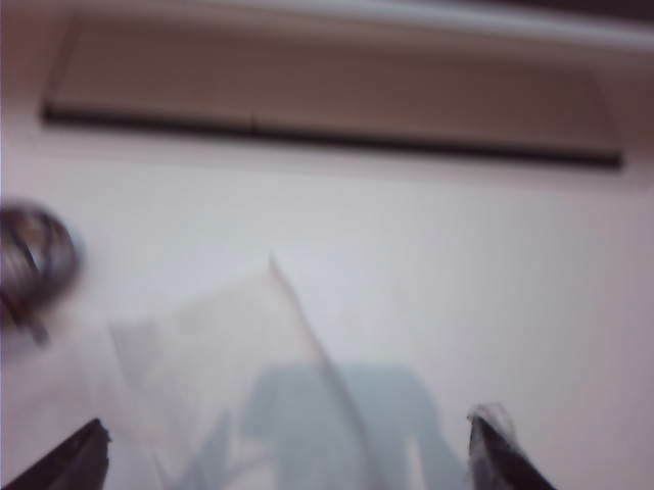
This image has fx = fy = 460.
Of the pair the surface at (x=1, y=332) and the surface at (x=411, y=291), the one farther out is the surface at (x=411, y=291).
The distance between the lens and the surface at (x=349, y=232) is 26.3 cm.
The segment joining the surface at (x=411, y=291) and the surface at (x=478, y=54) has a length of 21.8 cm.
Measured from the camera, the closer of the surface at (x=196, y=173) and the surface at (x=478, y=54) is the surface at (x=196, y=173).
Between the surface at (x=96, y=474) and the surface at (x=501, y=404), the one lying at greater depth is the surface at (x=501, y=404).
